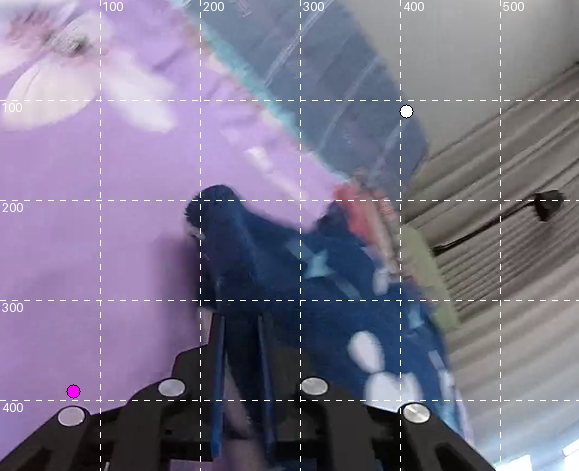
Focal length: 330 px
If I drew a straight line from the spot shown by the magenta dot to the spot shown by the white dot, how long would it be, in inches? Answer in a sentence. A straight line from the spot shown by the magenta dot to the spot shown by the white dot would be 57.6 inches long.
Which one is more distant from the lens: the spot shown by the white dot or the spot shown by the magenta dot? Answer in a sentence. Looking at the spot shown by the white dot and the spot shown by the magenta dot, the one further back is the spot shown by the white dot.
